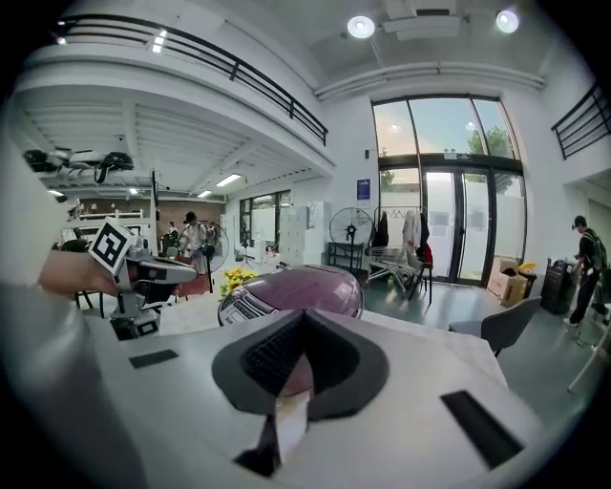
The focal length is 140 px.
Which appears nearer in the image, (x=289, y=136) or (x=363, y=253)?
(x=289, y=136)

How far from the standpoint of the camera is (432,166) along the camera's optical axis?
231.9 centimetres

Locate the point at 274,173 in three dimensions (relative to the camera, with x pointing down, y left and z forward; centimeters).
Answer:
(-200.5, 94.0, 408.1)

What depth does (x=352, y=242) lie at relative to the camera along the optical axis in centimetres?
258.3

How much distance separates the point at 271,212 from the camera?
506.5 cm

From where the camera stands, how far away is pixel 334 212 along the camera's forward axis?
11.461ft

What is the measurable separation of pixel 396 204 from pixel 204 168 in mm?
4917

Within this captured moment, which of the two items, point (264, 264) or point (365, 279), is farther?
point (264, 264)

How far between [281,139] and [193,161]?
2466 millimetres

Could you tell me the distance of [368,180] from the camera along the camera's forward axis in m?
2.966

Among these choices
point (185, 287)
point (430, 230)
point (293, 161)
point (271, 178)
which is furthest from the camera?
point (271, 178)

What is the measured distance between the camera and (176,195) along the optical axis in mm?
4344

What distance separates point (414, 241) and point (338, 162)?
251.4 centimetres

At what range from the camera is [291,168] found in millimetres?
3735

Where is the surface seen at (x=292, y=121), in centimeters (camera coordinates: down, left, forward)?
(-194.6, 21.7, 199.3)

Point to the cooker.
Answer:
(294,286)

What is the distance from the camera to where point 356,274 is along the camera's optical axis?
2.968m

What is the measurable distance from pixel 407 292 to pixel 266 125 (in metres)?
3.496
